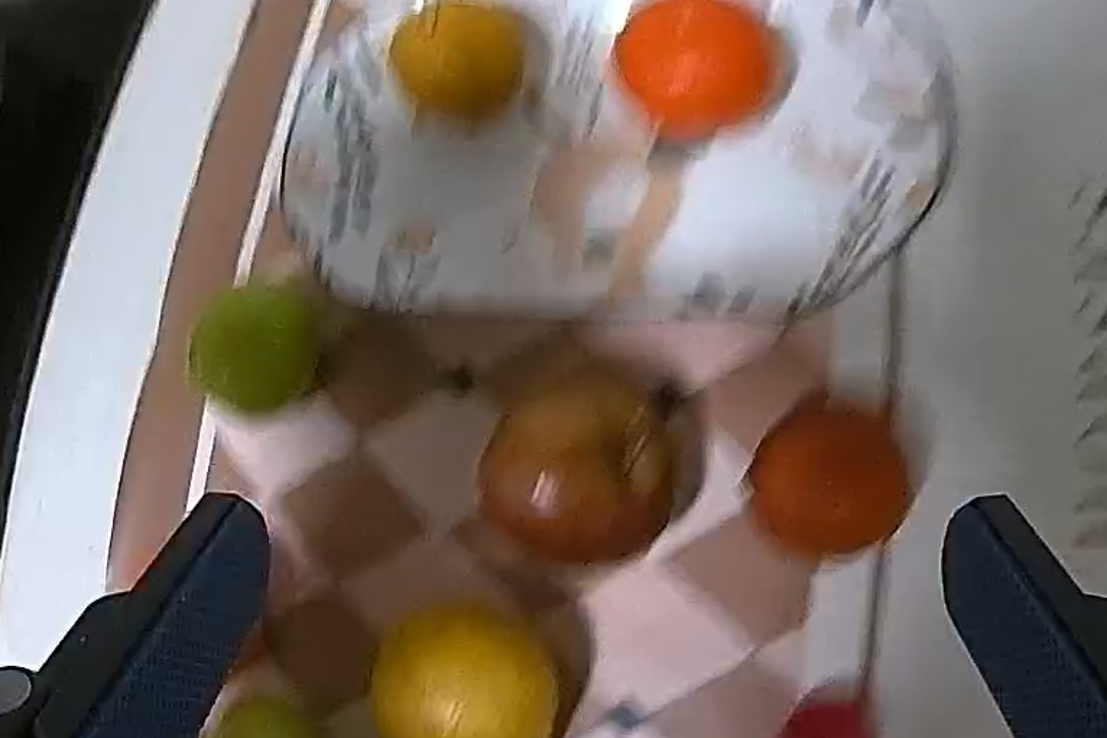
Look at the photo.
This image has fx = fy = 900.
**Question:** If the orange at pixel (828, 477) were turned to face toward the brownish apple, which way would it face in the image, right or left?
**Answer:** left

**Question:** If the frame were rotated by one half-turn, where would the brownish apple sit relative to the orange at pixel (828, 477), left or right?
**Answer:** right

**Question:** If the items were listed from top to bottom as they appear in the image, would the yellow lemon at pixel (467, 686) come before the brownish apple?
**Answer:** no

